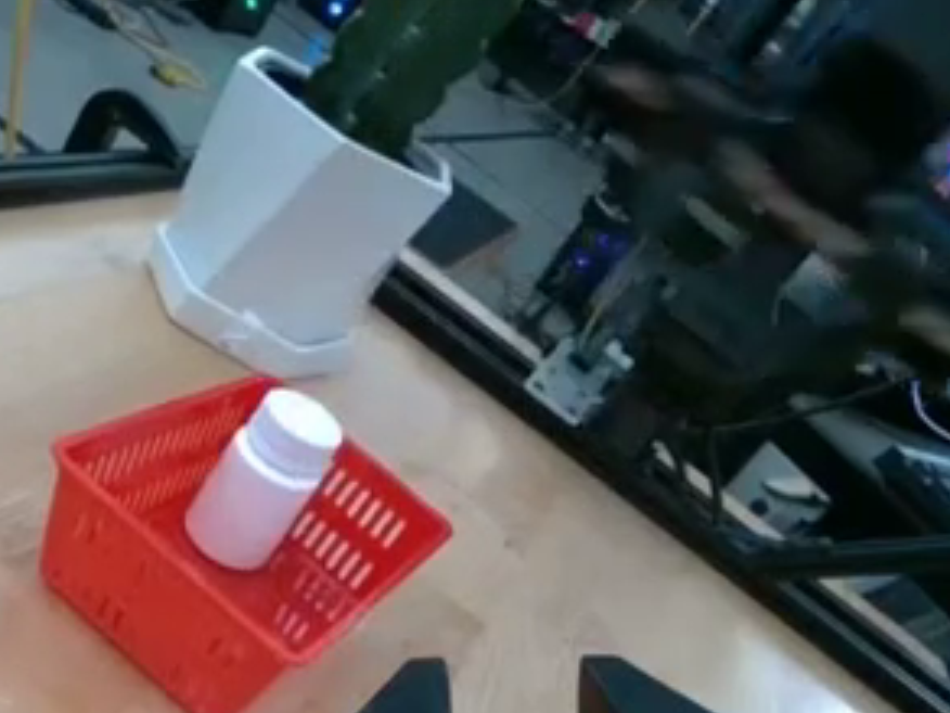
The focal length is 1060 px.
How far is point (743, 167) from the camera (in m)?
0.387
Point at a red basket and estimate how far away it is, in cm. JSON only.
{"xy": [209, 623], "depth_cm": 35.2}
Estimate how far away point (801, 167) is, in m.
0.382
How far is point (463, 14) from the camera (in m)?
0.538
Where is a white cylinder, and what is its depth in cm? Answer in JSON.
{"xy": [265, 476], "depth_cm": 41.7}
